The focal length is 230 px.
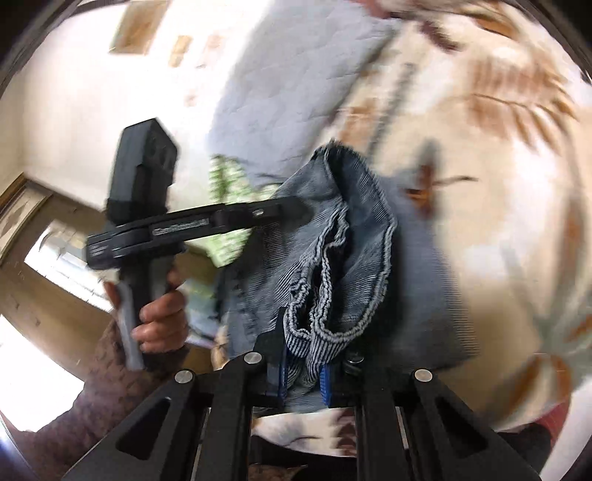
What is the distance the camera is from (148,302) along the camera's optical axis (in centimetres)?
14.7

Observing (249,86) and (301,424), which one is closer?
(301,424)

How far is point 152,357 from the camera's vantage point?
0.497 feet

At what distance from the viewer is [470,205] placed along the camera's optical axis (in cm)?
12.1

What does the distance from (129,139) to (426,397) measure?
20.4 centimetres

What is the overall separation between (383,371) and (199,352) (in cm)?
108.0

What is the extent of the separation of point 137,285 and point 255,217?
108mm

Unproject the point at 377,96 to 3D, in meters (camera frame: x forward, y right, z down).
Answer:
(0.320, 0.140, -0.281)

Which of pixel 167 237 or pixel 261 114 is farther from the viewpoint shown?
pixel 261 114

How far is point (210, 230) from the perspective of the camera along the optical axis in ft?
0.412

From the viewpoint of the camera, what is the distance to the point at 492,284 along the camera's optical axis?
0.305ft

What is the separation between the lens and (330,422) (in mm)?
175

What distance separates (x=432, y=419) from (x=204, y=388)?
71mm

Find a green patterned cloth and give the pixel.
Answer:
[229, 196]

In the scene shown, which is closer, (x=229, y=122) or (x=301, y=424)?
(x=301, y=424)

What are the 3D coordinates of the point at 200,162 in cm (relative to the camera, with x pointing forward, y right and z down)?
(98.5, -48.7, -44.5)

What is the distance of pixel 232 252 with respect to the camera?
0.808 meters

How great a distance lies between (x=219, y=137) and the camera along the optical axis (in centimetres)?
60.1

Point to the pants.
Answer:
(344, 259)
